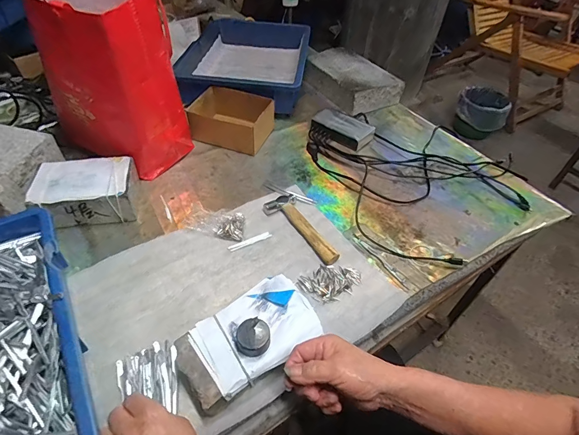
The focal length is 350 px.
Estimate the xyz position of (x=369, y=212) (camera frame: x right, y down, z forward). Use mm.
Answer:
(140, -8, 614)

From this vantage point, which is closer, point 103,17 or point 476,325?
point 103,17

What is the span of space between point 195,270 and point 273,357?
0.191 metres

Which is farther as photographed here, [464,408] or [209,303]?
[209,303]

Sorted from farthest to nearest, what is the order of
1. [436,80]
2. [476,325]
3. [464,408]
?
[436,80] → [476,325] → [464,408]

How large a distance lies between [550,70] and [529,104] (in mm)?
217

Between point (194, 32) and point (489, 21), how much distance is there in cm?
128.2

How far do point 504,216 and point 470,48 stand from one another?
1464 millimetres

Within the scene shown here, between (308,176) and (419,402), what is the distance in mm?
433

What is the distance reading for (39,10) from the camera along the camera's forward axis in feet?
1.418

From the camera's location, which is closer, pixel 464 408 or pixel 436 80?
pixel 464 408

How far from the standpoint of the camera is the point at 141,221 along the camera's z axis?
1.909 feet

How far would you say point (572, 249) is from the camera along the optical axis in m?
1.157

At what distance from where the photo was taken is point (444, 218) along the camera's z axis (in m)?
0.604

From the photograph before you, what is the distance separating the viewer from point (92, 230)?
0.567m

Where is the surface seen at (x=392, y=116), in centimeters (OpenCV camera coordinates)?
(24.4, -23.9, 82.3)

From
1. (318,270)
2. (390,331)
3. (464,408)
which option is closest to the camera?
(464,408)

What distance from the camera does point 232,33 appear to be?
103.2 cm

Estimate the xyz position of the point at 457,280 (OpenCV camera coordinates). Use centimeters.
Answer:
(24.2, 9.1, 50.3)

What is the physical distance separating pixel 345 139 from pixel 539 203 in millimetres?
372

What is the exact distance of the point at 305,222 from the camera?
57.2cm

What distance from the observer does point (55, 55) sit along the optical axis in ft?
1.594

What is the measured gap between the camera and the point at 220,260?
1.763 feet
